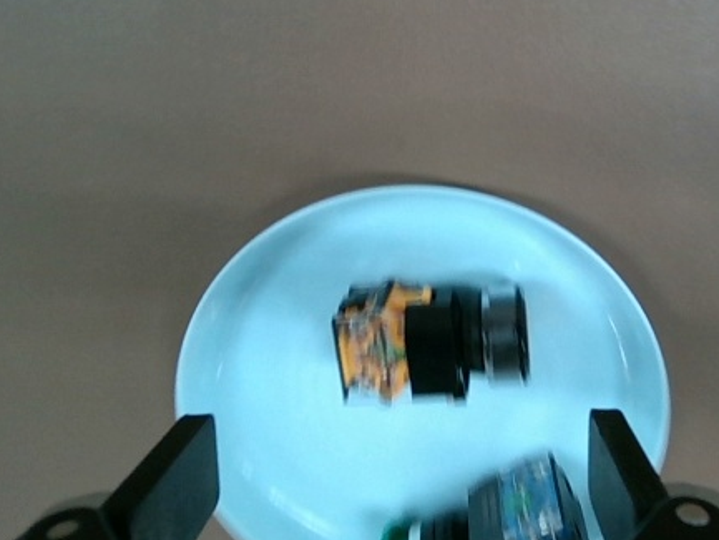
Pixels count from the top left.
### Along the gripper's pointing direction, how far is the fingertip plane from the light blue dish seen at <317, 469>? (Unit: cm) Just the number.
10.0

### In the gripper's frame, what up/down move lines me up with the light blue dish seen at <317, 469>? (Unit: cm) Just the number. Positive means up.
-6.8

